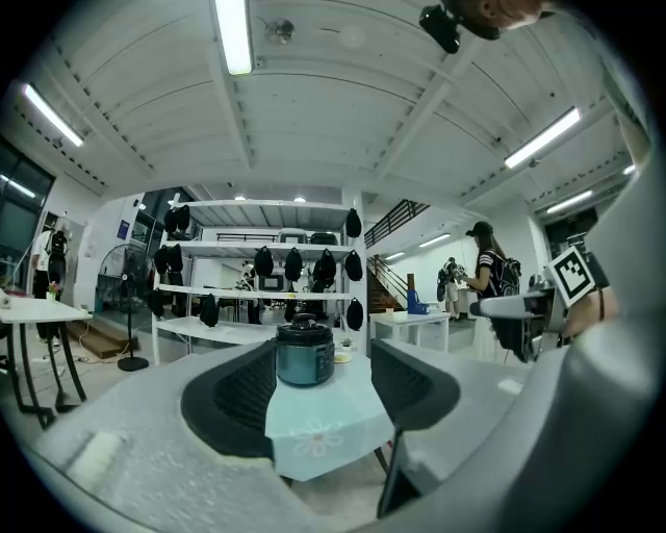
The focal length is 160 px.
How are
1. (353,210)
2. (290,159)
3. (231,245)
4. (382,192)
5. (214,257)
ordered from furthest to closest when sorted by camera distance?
(382,192)
(290,159)
(214,257)
(353,210)
(231,245)

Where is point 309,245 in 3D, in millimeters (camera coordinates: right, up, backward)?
(-159, 169, -1342)

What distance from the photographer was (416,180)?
7.739ft

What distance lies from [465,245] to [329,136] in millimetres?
4335

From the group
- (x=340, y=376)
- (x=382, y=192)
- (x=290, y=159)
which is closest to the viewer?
(x=340, y=376)

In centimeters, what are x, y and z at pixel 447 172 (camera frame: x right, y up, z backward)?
(199.9, 154.3, -202.2)

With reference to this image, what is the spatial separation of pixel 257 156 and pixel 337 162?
46.31 inches

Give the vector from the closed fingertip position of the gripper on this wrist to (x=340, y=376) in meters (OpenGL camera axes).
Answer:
(0.050, -0.453, -0.514)

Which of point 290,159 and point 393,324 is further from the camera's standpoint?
point 290,159

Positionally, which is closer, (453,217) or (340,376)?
(340,376)

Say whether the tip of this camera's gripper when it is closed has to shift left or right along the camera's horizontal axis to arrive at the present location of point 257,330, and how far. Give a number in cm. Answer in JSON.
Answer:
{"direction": "left", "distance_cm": 71.4}

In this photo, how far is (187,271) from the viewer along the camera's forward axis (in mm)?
5044

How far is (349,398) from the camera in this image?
1.491 ft

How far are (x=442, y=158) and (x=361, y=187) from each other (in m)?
1.351

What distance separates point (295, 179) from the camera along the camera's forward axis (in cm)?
211.3

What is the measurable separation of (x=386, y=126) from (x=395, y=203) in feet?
11.746

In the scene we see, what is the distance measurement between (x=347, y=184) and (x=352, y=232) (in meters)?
1.197

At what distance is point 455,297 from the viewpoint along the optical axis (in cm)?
274.5

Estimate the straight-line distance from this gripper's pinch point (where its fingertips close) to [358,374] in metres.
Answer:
0.711

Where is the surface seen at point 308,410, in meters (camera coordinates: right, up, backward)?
(-0.060, -0.455, -0.383)

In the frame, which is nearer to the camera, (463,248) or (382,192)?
(382,192)

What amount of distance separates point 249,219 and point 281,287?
0.921 meters

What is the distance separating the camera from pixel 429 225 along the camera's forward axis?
4166 mm

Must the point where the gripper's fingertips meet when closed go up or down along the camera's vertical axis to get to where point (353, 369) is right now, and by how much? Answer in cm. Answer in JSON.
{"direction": "down", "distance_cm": 46.5}

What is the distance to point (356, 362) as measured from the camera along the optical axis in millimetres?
768

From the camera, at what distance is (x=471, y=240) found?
130.56 inches

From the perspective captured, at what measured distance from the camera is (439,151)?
65.22 inches
